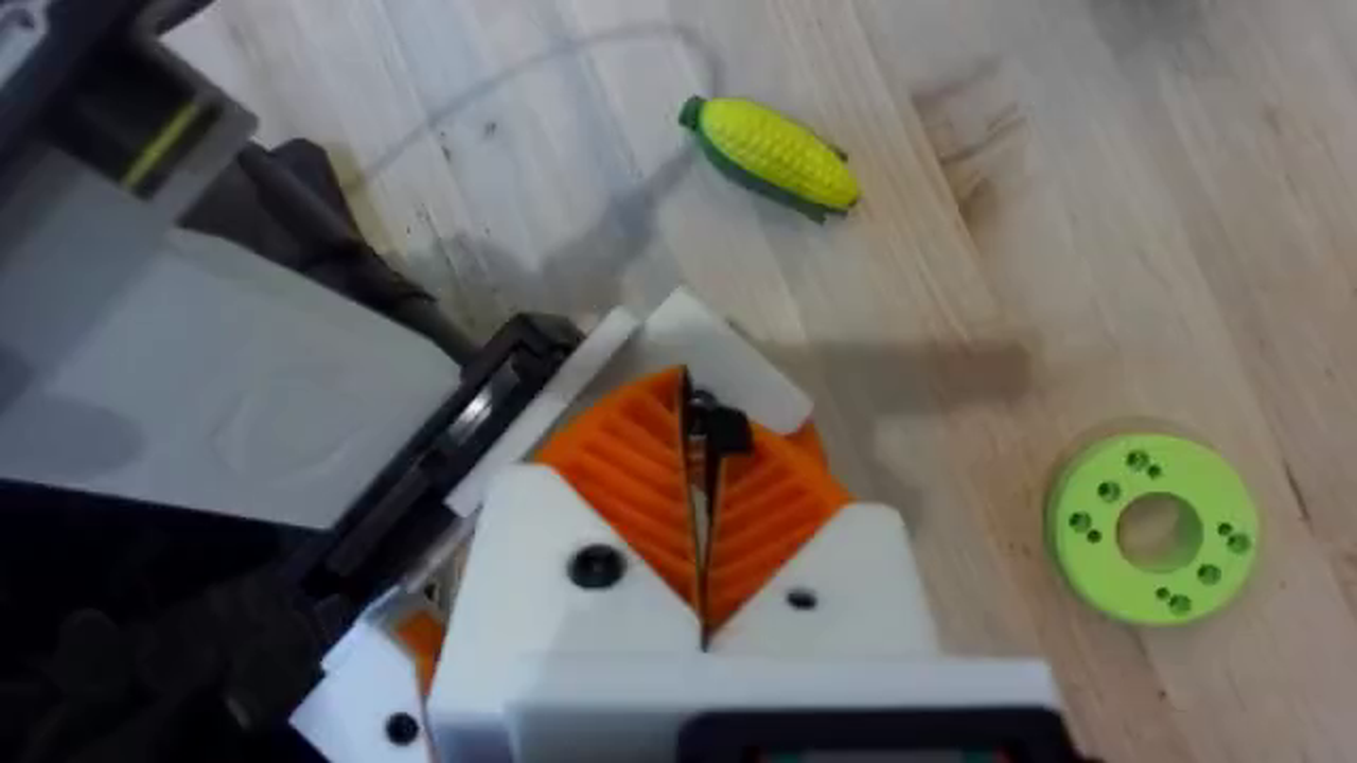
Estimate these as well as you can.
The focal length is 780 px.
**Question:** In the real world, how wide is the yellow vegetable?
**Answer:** 3.6 centimetres.

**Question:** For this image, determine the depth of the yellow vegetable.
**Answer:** 36.0 centimetres.

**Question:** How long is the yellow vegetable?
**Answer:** 9.2 centimetres.

